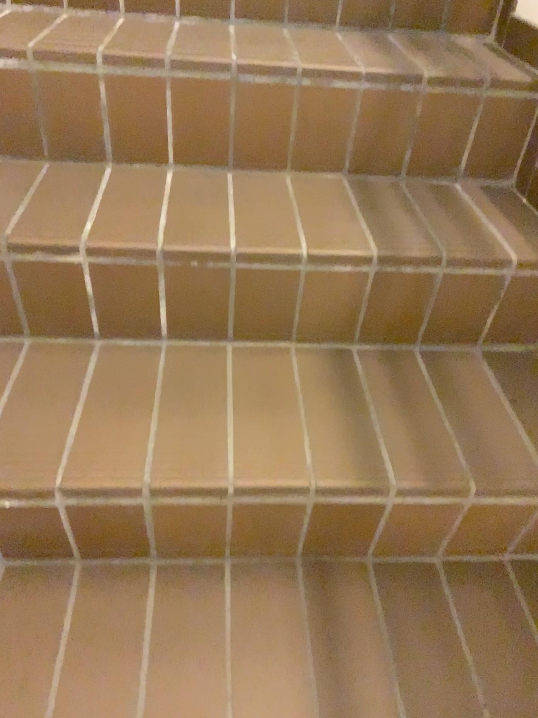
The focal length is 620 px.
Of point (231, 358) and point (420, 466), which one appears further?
point (231, 358)

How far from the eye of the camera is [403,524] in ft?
2.79

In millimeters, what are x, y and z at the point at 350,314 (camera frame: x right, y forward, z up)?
(129, 979, 70)

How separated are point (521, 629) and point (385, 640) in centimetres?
20

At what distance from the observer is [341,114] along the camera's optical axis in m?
1.04

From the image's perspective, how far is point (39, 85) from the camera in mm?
984

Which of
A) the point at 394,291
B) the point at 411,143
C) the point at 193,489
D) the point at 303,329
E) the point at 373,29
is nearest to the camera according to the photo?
the point at 193,489

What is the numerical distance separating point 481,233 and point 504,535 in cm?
47

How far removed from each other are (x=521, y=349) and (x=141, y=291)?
24.8 inches

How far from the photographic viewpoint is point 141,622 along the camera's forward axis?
2.69 ft

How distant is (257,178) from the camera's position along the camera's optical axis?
42.8 inches

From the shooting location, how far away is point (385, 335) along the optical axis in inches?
40.2

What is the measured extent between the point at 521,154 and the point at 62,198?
79cm

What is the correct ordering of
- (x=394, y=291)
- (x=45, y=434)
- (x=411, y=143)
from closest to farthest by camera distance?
1. (x=45, y=434)
2. (x=394, y=291)
3. (x=411, y=143)

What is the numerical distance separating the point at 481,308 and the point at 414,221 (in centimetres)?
18

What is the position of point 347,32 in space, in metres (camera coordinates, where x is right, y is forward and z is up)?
(0.16, 1.24, 0.66)

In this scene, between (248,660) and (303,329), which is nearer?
(248,660)

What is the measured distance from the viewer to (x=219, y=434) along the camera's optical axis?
2.76ft

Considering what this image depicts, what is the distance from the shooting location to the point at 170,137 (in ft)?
3.44

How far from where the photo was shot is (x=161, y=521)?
2.65 ft

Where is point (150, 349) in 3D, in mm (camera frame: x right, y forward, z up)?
(-188, 976, 15)

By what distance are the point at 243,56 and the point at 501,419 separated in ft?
2.49

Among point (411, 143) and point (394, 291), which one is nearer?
point (394, 291)
